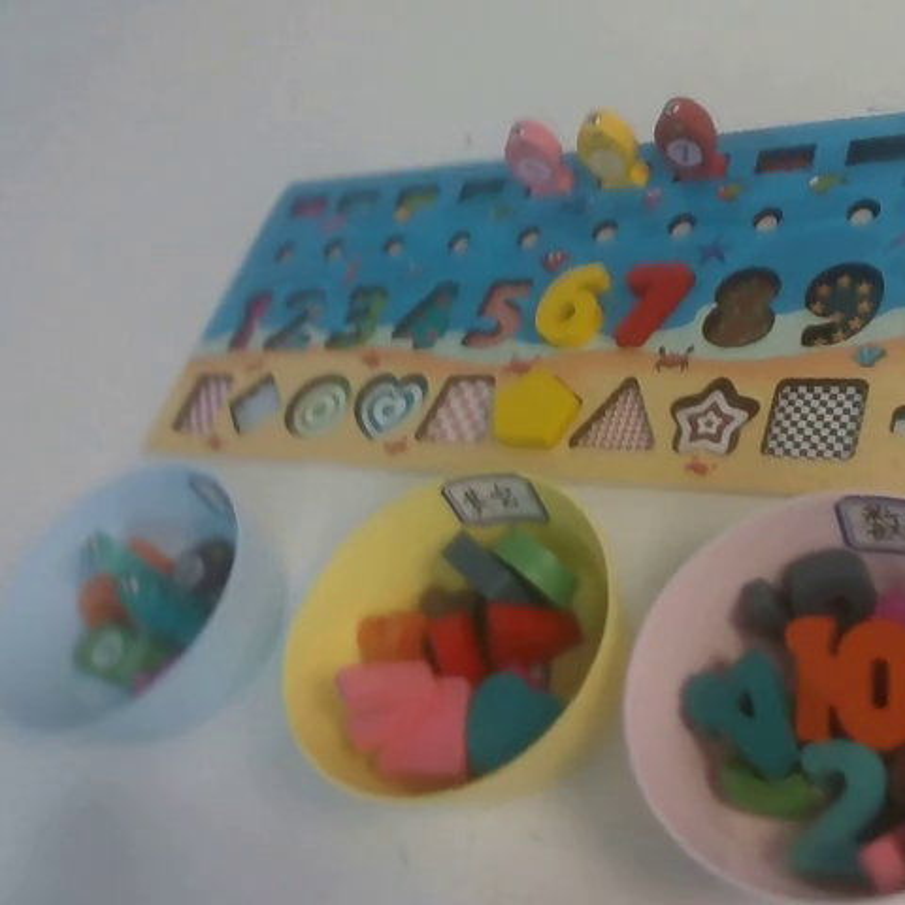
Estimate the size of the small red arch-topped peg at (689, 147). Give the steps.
Real span ≈ 3.6 cm
Endpoints: (671, 101), (702, 178)
Span in pixels = √((702 - 671)² + (178 - 101)²) = 83 px
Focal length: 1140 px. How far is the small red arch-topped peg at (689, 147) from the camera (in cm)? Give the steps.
Depth = focal length × real span / span in pixels = 1140 × 3.6 / 83 = 49.4 cm
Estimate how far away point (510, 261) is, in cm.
52.0
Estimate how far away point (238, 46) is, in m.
0.75
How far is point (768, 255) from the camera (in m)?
0.46
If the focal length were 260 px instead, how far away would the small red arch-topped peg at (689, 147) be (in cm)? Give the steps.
Depth = focal length × real span / span in pixels = 260 × 3.6 / 83 = 11.3 cm
